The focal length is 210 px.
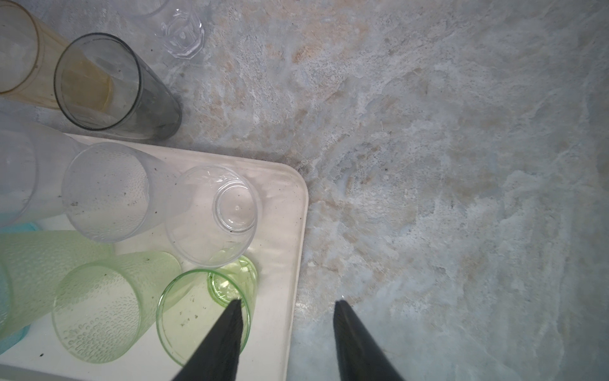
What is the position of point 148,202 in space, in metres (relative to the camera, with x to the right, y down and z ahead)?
(-0.108, 0.009, 0.166)

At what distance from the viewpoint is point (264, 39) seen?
24.5 centimetres

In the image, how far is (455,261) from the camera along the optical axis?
0.763 feet

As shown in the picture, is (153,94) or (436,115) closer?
(153,94)

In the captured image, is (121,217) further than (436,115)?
No

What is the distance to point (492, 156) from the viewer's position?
0.23m

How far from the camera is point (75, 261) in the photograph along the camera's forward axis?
0.651 ft

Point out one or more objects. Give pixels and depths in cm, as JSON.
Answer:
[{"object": "tray", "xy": [298, 231], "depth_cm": 23.7}]

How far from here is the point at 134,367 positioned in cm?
24.7

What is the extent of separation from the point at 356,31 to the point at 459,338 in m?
0.34

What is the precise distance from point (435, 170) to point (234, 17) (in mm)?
278

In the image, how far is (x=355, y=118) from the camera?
0.24m

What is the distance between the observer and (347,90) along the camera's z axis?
240 millimetres

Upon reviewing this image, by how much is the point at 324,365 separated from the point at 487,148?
28.6 cm

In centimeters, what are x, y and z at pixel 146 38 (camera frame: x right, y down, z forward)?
(-16.7, -16.7, 25.2)

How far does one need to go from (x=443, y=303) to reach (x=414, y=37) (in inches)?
10.85

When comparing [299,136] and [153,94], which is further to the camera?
[299,136]

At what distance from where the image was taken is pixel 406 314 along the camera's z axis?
0.771 feet
